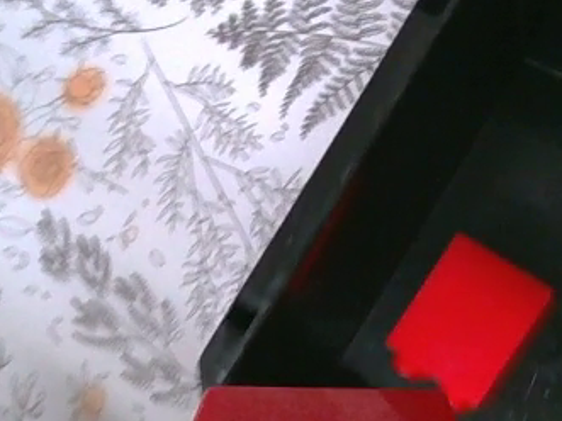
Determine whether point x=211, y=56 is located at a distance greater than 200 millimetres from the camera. yes
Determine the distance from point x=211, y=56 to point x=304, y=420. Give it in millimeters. 223
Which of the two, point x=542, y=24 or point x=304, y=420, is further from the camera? point x=542, y=24
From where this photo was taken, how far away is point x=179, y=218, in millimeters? 267
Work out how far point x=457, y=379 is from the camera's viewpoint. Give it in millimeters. 180
